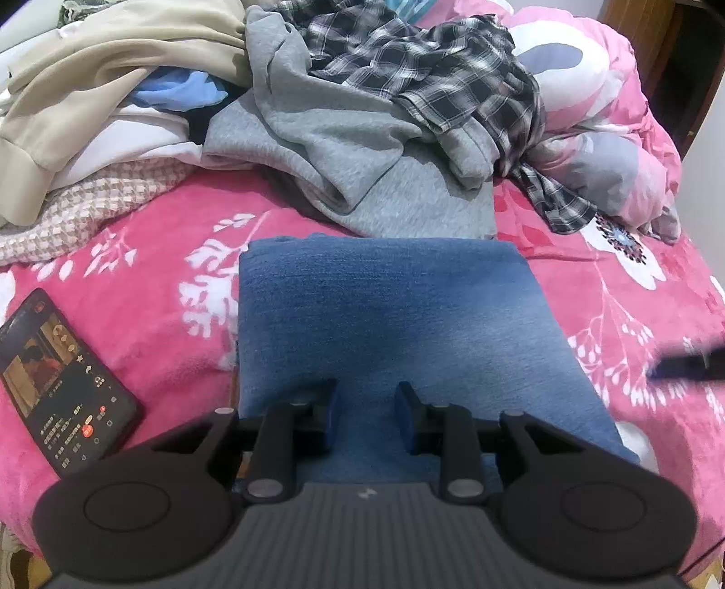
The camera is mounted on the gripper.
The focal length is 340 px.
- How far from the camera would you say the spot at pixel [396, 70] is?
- approximately 360 mm
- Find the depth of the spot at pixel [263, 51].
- approximately 278 mm
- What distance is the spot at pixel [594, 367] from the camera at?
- approximately 262 mm
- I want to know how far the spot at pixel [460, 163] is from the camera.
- approximately 351 mm
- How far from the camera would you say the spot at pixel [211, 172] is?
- approximately 337 mm
